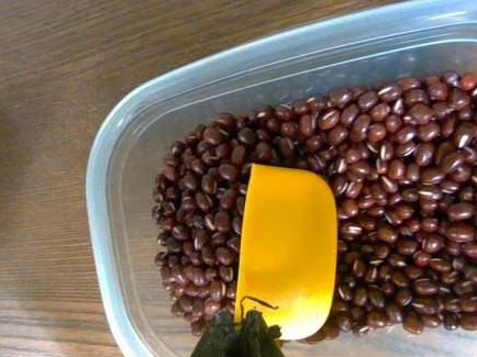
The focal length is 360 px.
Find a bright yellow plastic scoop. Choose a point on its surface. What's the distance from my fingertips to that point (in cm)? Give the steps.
Where the fingertips would meet: pixel (241, 328), depth ≈ 9.5 cm
Bright yellow plastic scoop: pixel (290, 229), depth ≈ 11.4 cm
Forward = object depth - fingertip depth = 11.4 - 9.5 = 1.9 cm
Right of the fingertips ≈ 1.6 cm
Down from the fingertips ≈ -2.5 cm
Total distance = sqrt(forward^2 + right^2 + down^2) = sqrt(1.9^2 + 1.6^2 + (-2.5)^2) = 3.5 cm
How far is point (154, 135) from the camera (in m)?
0.15
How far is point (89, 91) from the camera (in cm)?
21.8
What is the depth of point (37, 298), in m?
0.24
